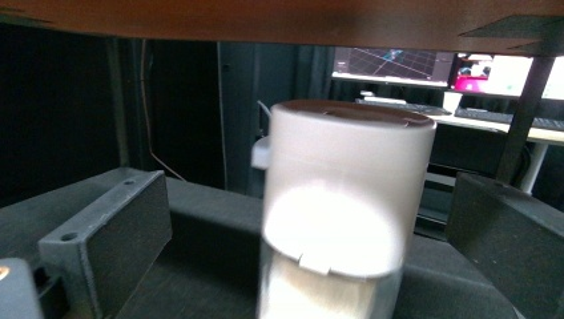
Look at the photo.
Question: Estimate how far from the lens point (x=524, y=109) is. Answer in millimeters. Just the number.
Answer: 250

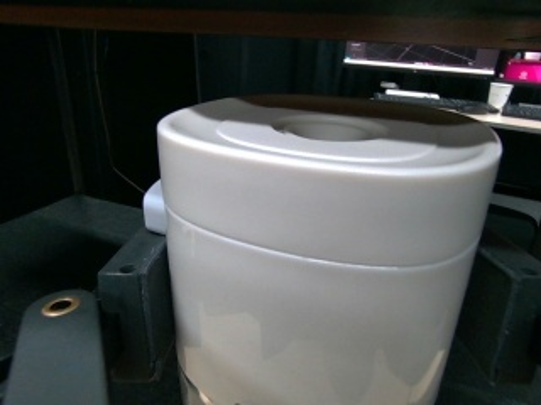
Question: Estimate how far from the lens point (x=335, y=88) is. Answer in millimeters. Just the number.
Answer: 1609

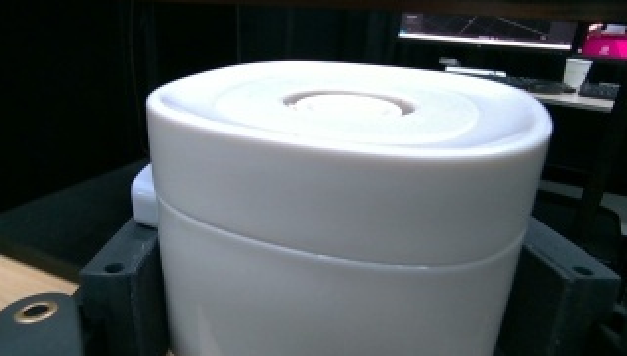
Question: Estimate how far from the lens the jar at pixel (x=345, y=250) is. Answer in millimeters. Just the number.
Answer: 57

